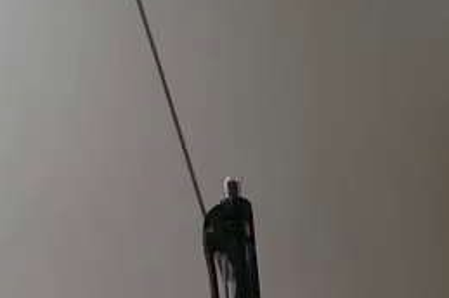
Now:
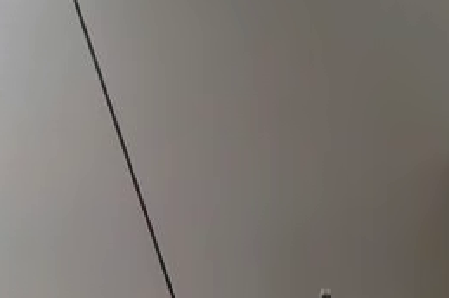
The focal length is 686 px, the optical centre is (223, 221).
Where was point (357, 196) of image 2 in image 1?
[394, 114]
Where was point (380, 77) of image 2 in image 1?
out of view
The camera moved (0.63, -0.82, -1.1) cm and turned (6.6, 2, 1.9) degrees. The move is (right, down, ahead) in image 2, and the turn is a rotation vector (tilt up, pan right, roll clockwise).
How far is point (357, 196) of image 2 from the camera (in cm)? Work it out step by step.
Match in image 1: (394, 114)
Lens distortion: small
Without the rotation = (394, 114) rotated by (-6.6, -2, -1.9) degrees = (365, 189)
Parallax in x = 365 - 357 = 8 px, too small to triangulate
Depth by eye ≈ 80.9 cm
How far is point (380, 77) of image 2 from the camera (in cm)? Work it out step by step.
Match in image 1: out of view, so can't triangulate
Depth by eye ≈ 91.1 cm
